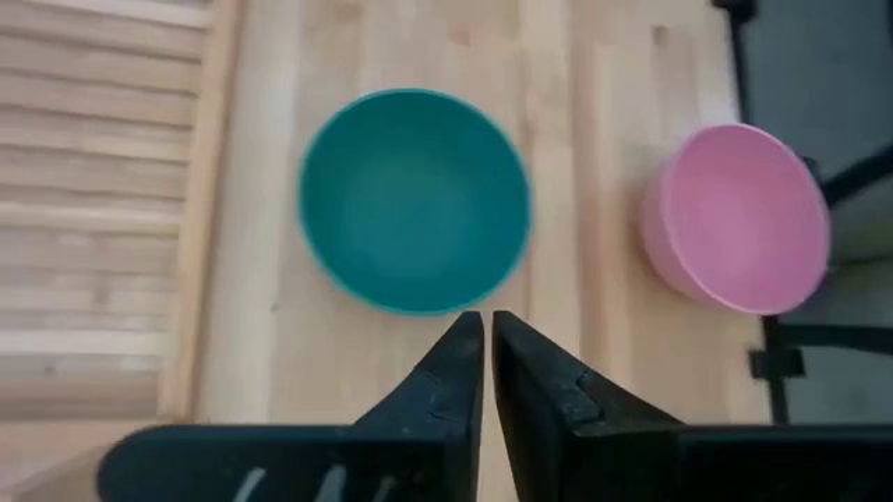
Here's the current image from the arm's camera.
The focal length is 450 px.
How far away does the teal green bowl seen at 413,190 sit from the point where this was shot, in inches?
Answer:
13.5 in
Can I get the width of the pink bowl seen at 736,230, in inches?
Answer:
6.2 in
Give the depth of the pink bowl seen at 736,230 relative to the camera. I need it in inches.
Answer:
16.5 in
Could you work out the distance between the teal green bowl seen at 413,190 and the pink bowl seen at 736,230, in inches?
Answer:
12.0 in
